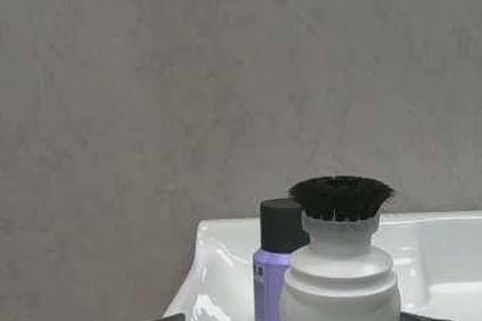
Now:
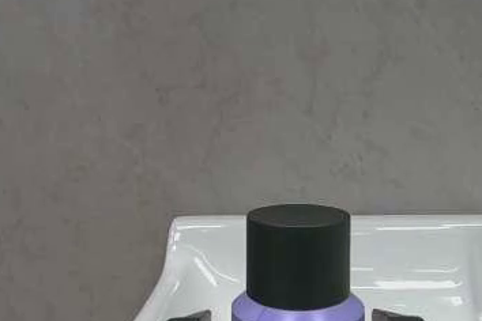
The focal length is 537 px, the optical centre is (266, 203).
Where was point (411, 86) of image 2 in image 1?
[372, 118]
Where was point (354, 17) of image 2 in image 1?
[328, 69]
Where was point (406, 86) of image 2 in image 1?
[368, 119]
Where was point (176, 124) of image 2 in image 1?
[199, 151]
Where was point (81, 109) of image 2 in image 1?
[127, 142]
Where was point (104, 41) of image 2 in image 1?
[144, 92]
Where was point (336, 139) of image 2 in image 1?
[318, 159]
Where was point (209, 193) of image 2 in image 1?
[224, 203]
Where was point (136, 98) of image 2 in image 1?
[169, 133]
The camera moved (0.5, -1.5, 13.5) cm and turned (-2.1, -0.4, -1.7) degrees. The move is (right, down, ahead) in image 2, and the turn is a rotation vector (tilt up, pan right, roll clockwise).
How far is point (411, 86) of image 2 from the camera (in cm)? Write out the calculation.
Same point in image 1: (372, 118)
Lens distortion: small
Without the rotation = (372, 118) rotated by (2.1, 0.4, 1.7) degrees = (379, 101)
Parallax in x = 379 − 411 = -32 px
Pixels from centre = 379 − 266 = 113 px
Depth = (focal length × move right − pixels from centre × move ahead) / parallax = (537 × 0.5 − 113 × 13.5) / (-32) = (268.5 − 1525.5) / (-32) = -1257 / (-32) = 39.3 cm
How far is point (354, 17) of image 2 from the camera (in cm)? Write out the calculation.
Same point in image 1: (328, 69)
Lens distortion: small
Without the rotation = (328, 69) rotated by (2.1, 0.4, 1.7) degrees = (337, 50)
Parallax in y = 50 − 17 = 33 px
Pixels from centre = 50 − 203 = -153 px
Depth = (focal length × move down − pixels from centre × move ahead) / parallax = (537 × (-1.5) − (-153) × 13.5) / 33 = (-805.5 − (-2065.5)) / 33 = 1260 / 33 = 38.2 cm
